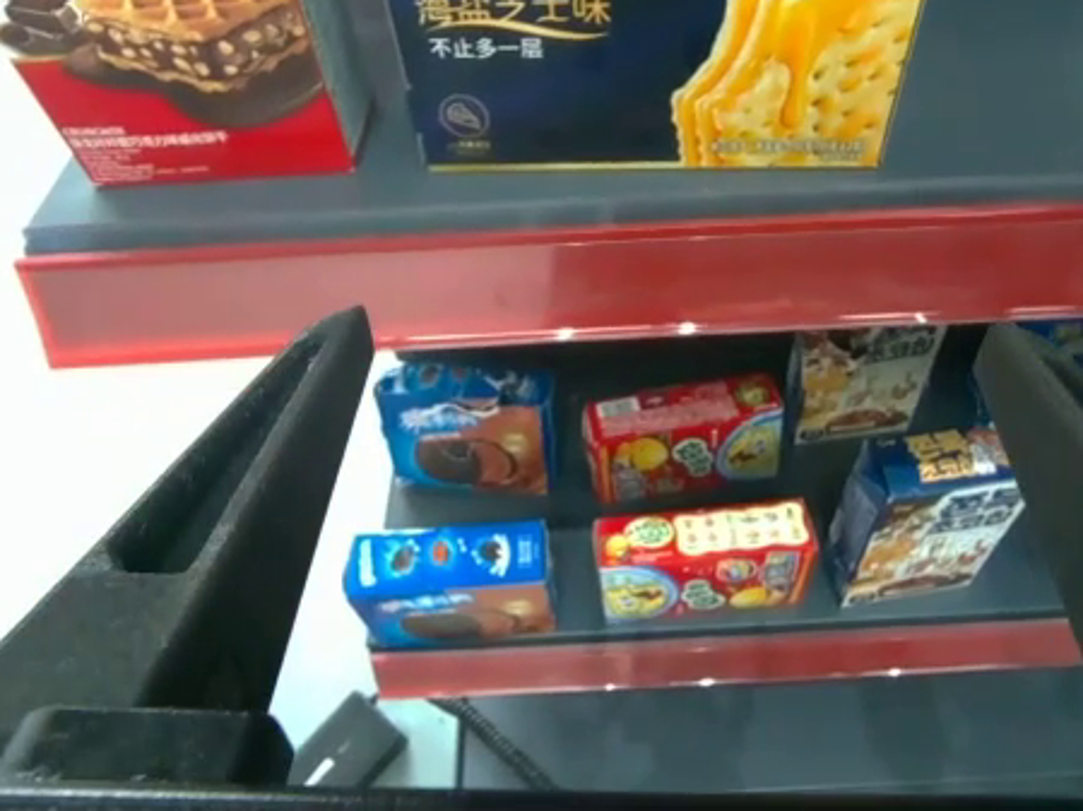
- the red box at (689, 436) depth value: 60.8 centimetres
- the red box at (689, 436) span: 15.0 centimetres
